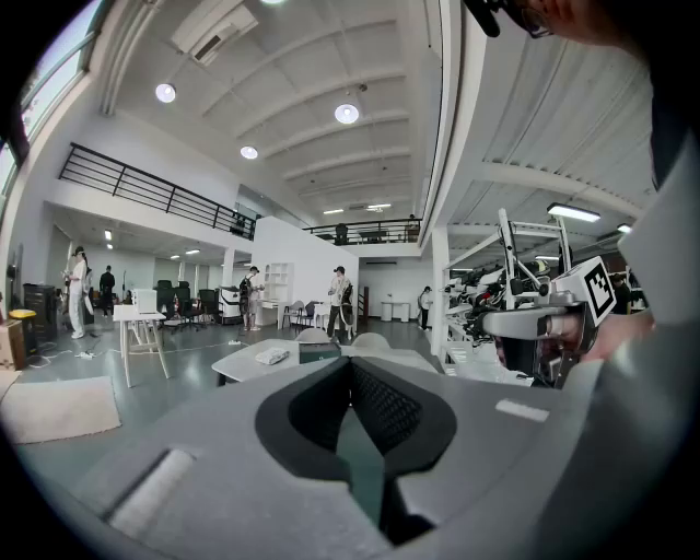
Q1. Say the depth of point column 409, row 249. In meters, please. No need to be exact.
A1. 5.4

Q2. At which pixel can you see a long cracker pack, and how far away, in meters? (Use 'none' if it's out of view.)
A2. none

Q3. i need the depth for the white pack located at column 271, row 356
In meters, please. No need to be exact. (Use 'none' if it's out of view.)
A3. 0.8

